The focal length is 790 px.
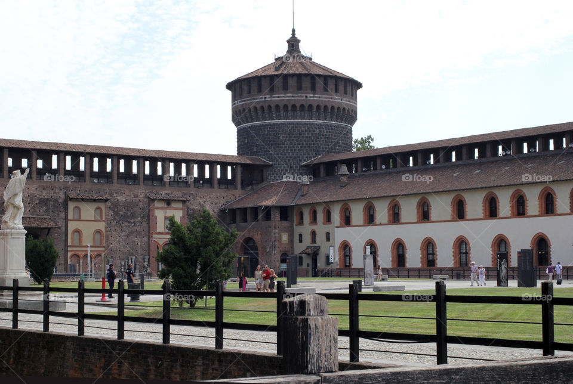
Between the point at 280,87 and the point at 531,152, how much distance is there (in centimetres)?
2452

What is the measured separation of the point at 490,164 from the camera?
182ft

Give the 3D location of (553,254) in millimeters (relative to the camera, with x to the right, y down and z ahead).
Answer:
(16482, 3886, 49000)

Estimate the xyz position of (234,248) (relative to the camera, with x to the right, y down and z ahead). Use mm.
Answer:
(-4349, 4697, 66125)

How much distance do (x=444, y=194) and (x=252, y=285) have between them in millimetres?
22036

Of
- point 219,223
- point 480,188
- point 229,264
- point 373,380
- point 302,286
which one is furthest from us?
point 219,223

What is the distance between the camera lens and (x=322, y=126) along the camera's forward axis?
71438mm

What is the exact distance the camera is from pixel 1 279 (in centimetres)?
2317

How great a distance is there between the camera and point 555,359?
21.1 feet

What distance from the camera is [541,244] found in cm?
5028

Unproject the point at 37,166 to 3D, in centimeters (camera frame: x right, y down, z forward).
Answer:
(-1924, -196, 6131)

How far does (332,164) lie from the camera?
68625 millimetres

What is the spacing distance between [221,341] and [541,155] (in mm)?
45802

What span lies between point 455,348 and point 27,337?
8321 millimetres

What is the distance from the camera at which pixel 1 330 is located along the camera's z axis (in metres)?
16.4

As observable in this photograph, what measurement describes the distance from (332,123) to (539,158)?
23.2 m

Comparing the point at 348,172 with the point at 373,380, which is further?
the point at 348,172

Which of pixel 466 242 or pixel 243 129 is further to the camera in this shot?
pixel 243 129

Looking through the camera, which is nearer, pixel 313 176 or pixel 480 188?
pixel 480 188

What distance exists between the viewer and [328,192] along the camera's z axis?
211 ft

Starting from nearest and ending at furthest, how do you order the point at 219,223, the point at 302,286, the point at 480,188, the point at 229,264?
the point at 229,264
the point at 302,286
the point at 480,188
the point at 219,223

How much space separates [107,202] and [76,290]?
48858 mm

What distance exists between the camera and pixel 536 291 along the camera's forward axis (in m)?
27.7
